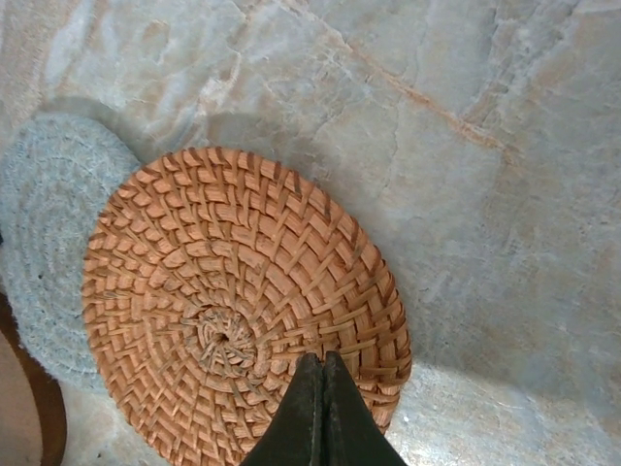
> Between the blue-grey braided coaster seen at (49, 223) and the spot at pixel (249, 327), which is nearer the lens?
spot at pixel (249, 327)
> Please report the distance between the lens and the woven wicker coaster seen at (234, 302). Measure in mm.
111
> I want to know how far the woven wicker coaster seen at (234, 302) is from the blue-grey braided coaster seen at (49, 223). Measure in mm.
89
